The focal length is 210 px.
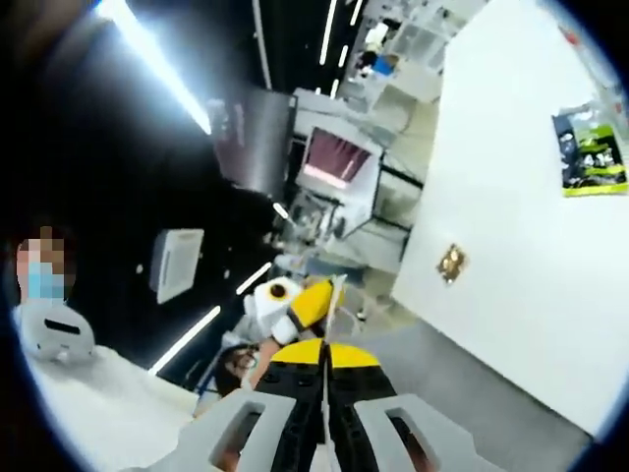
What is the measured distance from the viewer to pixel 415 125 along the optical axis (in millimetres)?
2652

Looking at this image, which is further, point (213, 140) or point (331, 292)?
point (213, 140)

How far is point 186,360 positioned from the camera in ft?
10.51

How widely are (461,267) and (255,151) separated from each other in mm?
763

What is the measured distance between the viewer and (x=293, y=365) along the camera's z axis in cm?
7.6

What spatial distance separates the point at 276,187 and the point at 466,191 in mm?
781

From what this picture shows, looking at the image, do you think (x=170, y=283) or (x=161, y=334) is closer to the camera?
(x=170, y=283)

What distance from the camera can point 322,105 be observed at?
369.3cm

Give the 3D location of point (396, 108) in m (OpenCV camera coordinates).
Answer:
(1.128, -2.249, 2.749)

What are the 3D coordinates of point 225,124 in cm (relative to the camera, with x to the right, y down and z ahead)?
(-36.6, -43.5, 59.0)

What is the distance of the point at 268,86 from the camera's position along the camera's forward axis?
110.92 inches

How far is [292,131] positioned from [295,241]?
4.21m

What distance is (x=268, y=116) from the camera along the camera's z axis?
1.734 ft

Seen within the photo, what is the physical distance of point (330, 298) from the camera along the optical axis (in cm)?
15.8

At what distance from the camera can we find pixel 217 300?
166.94 inches

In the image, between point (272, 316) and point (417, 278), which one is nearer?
point (272, 316)

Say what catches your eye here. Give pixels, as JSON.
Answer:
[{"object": "packet", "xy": [588, 152]}]

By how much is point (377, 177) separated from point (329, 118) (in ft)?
12.85
